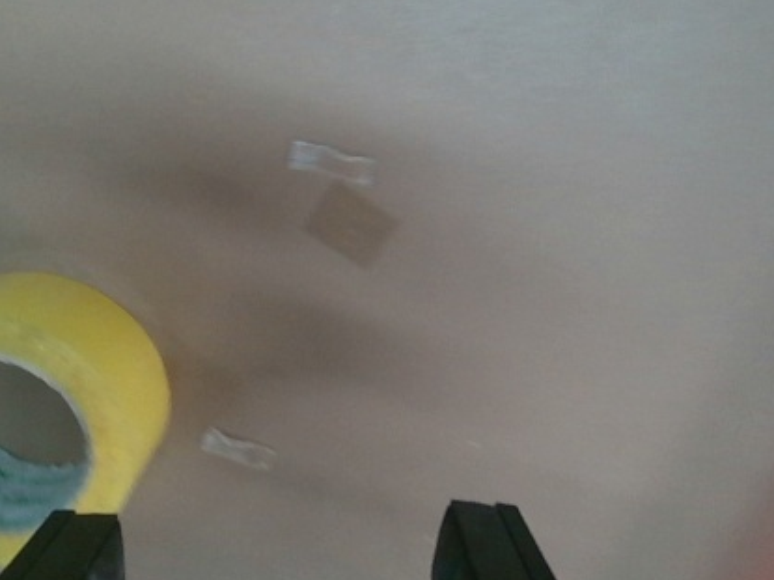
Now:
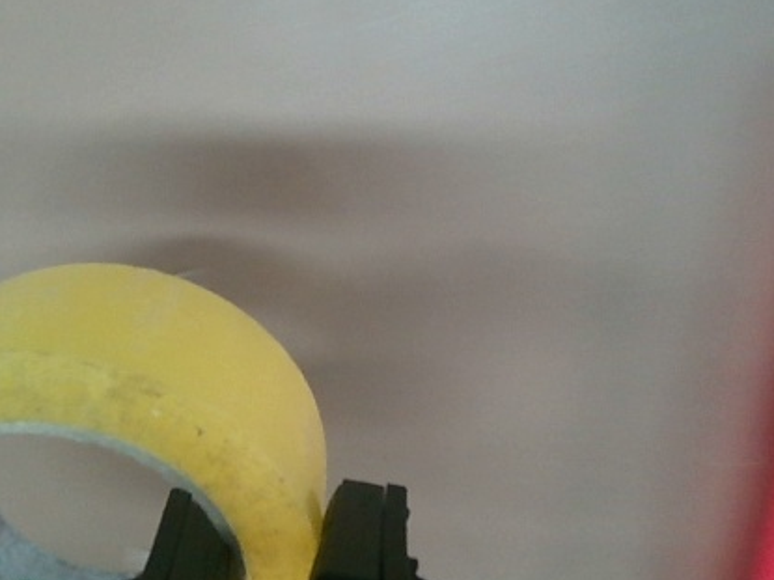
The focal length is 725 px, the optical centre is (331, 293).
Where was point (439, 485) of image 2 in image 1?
[547, 443]
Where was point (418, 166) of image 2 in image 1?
[653, 117]
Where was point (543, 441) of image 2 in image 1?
[664, 427]
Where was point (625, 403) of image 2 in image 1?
[756, 413]
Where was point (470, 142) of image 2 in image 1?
[713, 109]
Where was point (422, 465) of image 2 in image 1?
[538, 418]
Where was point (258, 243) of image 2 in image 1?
[466, 145]
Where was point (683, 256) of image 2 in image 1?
out of view
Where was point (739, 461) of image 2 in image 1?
out of view
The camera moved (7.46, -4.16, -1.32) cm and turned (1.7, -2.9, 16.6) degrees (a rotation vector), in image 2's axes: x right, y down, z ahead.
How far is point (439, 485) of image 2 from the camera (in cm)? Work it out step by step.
Match in image 1: (547, 443)
Lens distortion: small
Without the rotation = (547, 443) rotated by (-1.7, 2.9, -16.6) degrees = (626, 393)
Disparity in x = 626 − 439 = 187 px
Pixels from centre = 626 − 331 = 295 px
Depth = (focal length × move right − pixels from centre × move ahead) ÷ disparity = (725 × 7.46 − 295 × (-1.32)) ÷ 187 = (5408.5 − (-389.4)) ÷ 187 = 5797.9 ÷ 187 = 31.0 cm
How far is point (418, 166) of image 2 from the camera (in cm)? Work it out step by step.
Match in image 1: (653, 117)
Lens distortion: small
Without the rotation = (653, 117) rotated by (-1.7, 2.9, -16.6) degrees = (632, 45)
Disparity in x = 632 − 418 = 214 px
Pixels from centre = 632 − 331 = 301 px
Depth = (focal length × move right − pixels from centre × move ahead) ÷ disparity = (725 × 7.46 − 301 × (-1.32)) ÷ 214 = (5408.5 − (-397.32)) ÷ 214 = 5805.82 ÷ 214 = 27.1 cm
